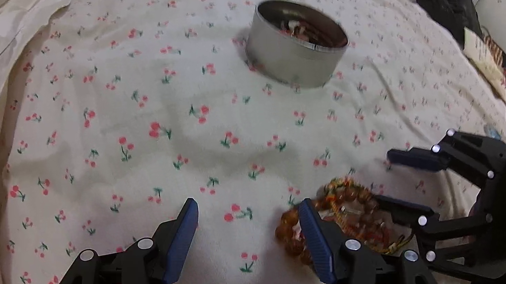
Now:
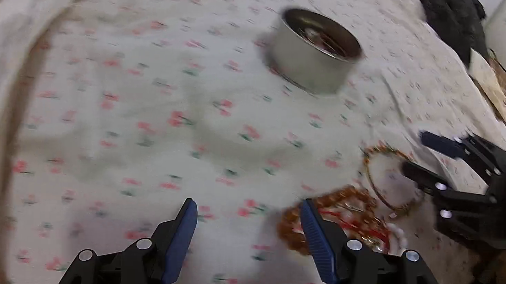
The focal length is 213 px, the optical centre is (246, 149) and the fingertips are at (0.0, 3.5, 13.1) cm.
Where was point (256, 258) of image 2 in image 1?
[246, 266]
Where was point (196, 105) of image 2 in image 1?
[175, 114]
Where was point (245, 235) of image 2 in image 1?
[234, 245]
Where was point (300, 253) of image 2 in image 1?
[291, 261]
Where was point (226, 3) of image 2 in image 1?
[202, 2]
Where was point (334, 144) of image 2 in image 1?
[322, 141]
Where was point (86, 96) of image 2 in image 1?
[67, 115]
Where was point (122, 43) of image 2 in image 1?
[99, 56]
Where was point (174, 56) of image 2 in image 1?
[150, 64]
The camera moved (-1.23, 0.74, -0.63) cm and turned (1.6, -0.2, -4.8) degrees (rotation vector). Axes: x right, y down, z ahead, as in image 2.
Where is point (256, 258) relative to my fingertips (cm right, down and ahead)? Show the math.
Match in image 1: (246, 266)
Lens distortion: too large to triangulate
Depth by eye: about 11.8 cm
Right of the camera: about 0.6 cm
Down from the camera: about 6.7 cm
Offset = (right, down, depth) - fingertips = (0.6, 6.7, 11.8) - (0.0, 3.5, 13.1) = (0.6, 3.2, -1.3) cm
Is that point where the fingertips would close? no
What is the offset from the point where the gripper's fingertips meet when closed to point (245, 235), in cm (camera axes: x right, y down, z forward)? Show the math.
Match in image 1: (234, 245)
Lens distortion: too large to triangulate
Depth by eye: about 12.5 cm
Right of the camera: about -0.1 cm
Down from the camera: about 5.4 cm
Offset = (right, down, depth) - fingertips = (-0.1, 5.4, 12.5) - (0.0, 3.5, 13.1) = (-0.1, 1.9, -0.6) cm
Is that point where the fingertips would close? maybe
